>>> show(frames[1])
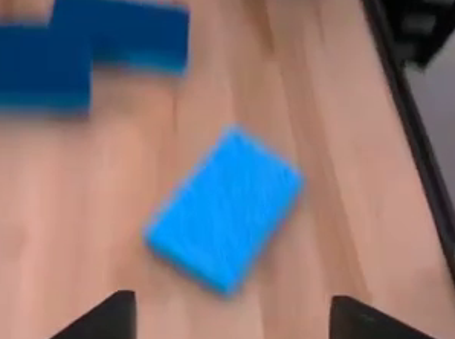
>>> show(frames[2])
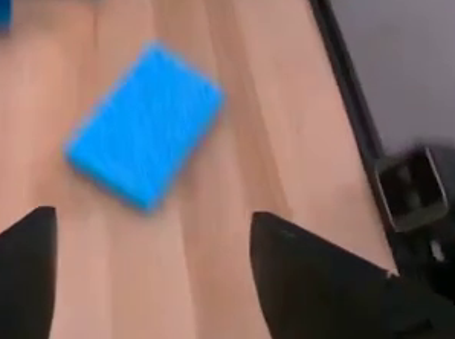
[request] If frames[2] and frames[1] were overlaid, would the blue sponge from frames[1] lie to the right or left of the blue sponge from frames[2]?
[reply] right
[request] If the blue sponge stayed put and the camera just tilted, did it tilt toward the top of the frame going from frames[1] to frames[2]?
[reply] no
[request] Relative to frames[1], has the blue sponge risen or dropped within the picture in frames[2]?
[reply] risen
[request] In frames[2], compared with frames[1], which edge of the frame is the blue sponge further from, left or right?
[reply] right
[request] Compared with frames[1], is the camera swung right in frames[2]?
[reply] yes
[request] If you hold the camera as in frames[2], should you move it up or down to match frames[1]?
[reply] up
